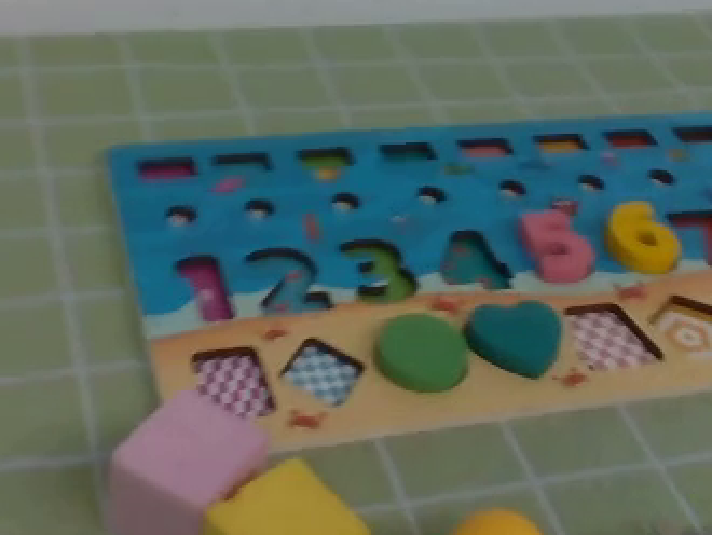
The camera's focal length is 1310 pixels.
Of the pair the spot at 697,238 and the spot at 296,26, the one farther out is the spot at 296,26.
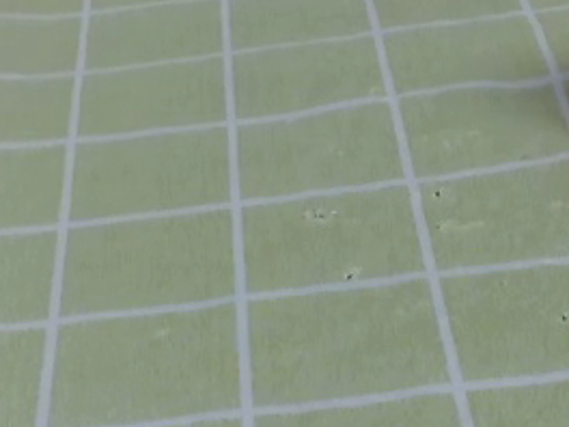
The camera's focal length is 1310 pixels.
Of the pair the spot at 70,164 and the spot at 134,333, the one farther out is the spot at 70,164.
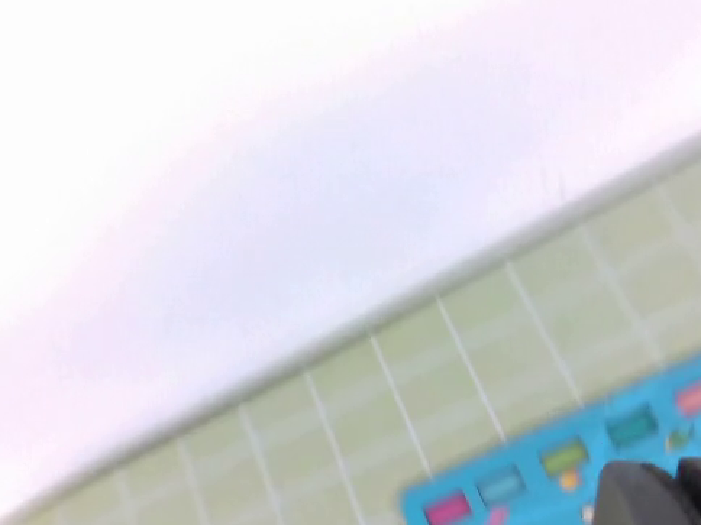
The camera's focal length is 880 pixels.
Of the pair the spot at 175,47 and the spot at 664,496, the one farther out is the spot at 175,47.
